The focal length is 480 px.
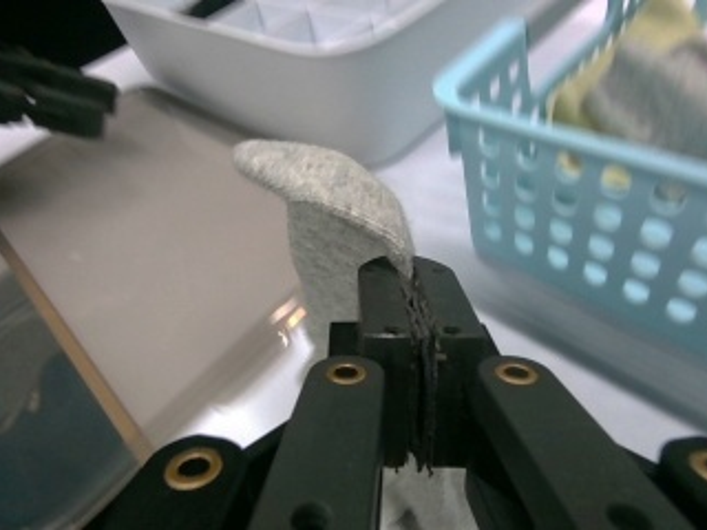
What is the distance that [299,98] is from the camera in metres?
0.267

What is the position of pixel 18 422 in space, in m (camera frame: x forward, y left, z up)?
(0.219, 0.153, -0.072)

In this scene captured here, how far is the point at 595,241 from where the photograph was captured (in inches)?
6.60

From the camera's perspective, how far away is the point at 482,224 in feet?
0.681

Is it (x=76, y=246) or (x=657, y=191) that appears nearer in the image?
(x=657, y=191)

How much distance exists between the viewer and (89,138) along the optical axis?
311mm

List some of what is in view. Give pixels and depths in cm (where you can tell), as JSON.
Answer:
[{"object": "grey sock", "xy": [341, 228]}, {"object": "white divided organiser", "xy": [334, 76], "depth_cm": 23.7}, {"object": "blue basket", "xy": [511, 133], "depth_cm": 15.7}, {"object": "glossy grey tray", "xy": [122, 246], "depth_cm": 28.9}]

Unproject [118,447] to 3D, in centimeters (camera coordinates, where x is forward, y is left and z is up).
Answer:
(20.0, 9.8, -7.6)

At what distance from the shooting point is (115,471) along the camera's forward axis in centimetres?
19.3

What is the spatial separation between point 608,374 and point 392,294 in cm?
12.6

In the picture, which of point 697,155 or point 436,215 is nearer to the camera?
point 697,155

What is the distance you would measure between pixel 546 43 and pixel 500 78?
0.602ft

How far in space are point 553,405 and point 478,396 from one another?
0.011 m

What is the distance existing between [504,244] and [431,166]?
0.286 ft

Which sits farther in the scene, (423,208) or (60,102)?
(60,102)

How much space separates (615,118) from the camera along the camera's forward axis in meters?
0.216

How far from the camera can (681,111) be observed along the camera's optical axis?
0.642 ft

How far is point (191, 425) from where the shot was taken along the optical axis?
0.656 ft
